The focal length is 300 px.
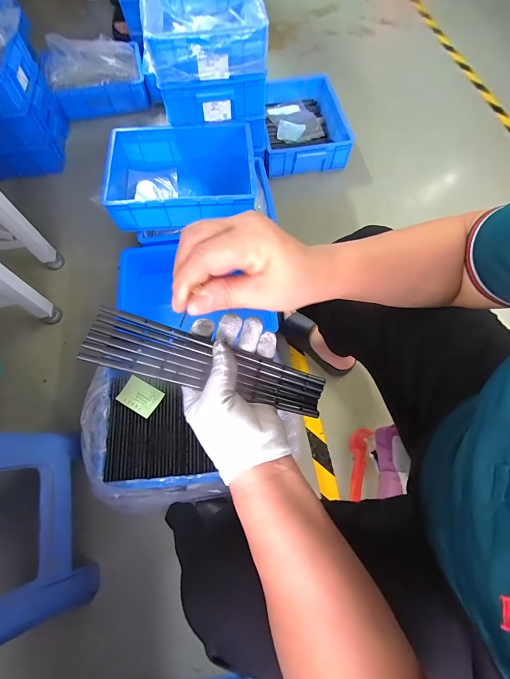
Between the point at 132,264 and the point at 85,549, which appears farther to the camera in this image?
the point at 132,264

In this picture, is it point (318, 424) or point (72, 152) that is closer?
point (318, 424)

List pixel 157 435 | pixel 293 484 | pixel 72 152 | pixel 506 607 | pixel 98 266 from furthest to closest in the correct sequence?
1. pixel 72 152
2. pixel 98 266
3. pixel 157 435
4. pixel 293 484
5. pixel 506 607

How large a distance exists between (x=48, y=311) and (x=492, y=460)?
3.183 feet

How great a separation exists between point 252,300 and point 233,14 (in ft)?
3.996

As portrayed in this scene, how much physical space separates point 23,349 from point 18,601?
23.65 inches

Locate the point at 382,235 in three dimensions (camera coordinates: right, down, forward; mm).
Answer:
(129, -105, 306)

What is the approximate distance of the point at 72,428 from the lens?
0.771 metres

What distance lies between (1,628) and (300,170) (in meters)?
1.345

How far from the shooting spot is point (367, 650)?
0.654 ft

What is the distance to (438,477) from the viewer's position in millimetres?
339

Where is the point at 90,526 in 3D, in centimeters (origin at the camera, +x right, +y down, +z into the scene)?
(-38.6, 44.0, 71.1)

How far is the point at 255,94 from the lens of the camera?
887mm

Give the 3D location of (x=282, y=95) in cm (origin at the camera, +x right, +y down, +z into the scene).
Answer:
(11.1, -97.8, 121.1)

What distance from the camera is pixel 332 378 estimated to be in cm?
79.6

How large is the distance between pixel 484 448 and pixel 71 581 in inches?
28.12

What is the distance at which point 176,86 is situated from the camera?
2.713ft

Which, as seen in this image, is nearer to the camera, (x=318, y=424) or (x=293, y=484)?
(x=293, y=484)

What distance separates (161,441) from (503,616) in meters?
0.586

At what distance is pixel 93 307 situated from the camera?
0.988 metres

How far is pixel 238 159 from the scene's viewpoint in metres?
0.962

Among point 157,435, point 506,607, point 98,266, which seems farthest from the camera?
point 98,266

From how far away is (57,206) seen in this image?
90.6cm
